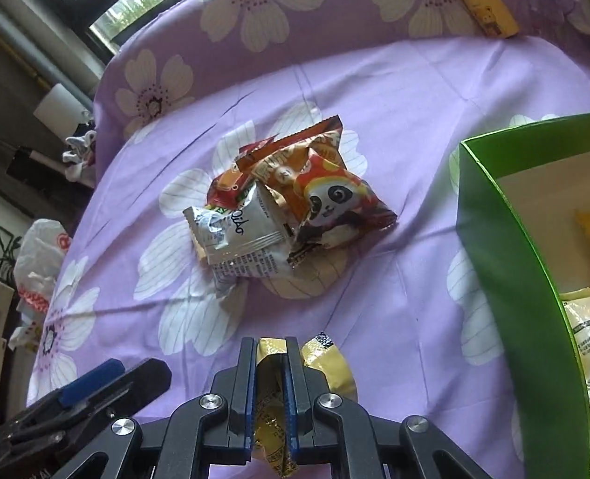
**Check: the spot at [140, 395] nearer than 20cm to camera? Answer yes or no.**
yes

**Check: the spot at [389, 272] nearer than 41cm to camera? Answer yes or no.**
yes

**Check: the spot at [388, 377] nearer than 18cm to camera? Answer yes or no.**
yes

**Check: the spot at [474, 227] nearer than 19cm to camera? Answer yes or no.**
yes

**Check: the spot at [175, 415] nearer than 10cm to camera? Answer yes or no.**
yes

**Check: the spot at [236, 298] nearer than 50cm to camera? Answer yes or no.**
yes

